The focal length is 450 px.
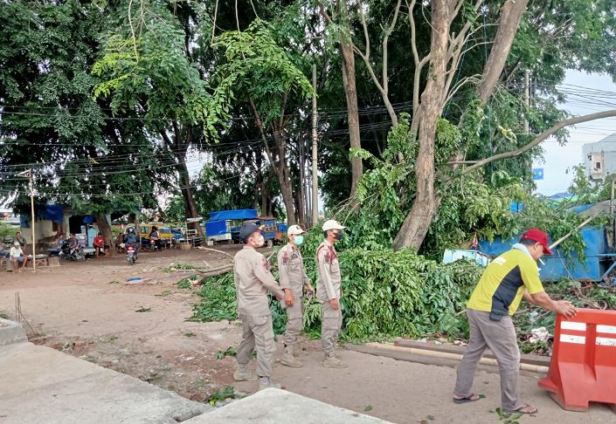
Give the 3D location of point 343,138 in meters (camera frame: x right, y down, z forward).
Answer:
(1.80, -3.71, 22.77)

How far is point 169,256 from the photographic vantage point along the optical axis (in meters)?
22.2

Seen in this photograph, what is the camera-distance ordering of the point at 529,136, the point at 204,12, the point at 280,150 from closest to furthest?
the point at 204,12 < the point at 529,136 < the point at 280,150

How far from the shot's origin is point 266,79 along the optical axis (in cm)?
1377

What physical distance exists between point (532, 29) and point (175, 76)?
11773 millimetres

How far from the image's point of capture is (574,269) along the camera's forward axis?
27.7 feet

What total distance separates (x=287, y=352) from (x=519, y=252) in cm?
303

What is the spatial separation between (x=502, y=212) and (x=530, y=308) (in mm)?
2473

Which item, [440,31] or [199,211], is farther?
[199,211]

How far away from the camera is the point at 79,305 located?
9.43 metres

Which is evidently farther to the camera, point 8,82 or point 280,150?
point 280,150

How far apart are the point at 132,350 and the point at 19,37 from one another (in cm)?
1590

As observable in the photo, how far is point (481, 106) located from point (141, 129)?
59.5 feet

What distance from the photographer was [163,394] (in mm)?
3725

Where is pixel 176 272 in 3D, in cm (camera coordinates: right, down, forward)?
(-429, 198, 1474)

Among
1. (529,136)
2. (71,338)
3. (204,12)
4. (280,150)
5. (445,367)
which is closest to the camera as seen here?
(445,367)

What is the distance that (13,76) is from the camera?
1797 centimetres

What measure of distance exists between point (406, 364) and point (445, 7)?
6649mm

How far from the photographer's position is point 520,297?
12.6ft

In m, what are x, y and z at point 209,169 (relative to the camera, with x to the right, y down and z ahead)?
(-6.16, -2.65, 28.28)

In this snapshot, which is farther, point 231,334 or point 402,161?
point 402,161

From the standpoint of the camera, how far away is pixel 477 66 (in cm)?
1595

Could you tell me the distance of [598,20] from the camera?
1227 centimetres
